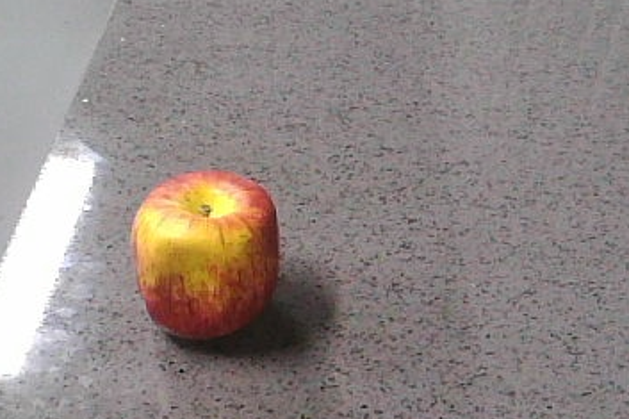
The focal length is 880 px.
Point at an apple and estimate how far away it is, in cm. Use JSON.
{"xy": [204, 232], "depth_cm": 37.7}
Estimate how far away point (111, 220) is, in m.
0.484
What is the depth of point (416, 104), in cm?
58.3
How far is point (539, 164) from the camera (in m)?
0.536
